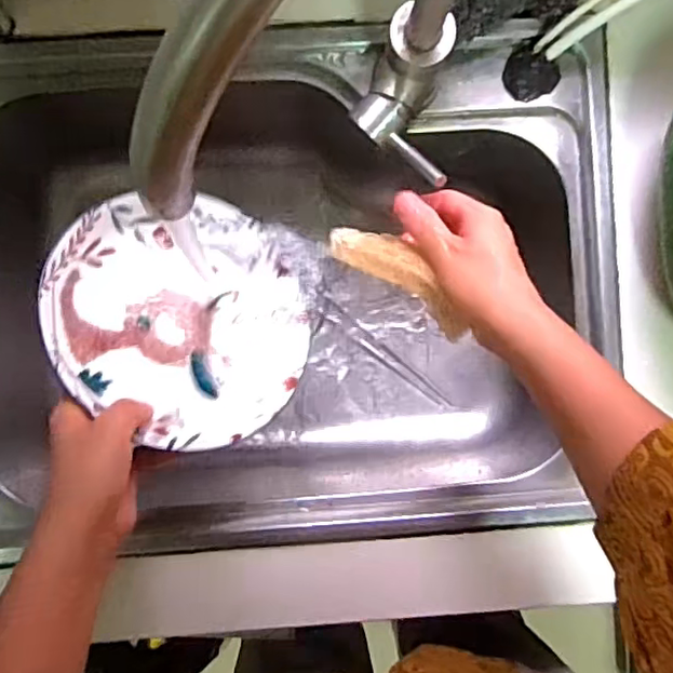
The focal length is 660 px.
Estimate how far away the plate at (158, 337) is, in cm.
49.6
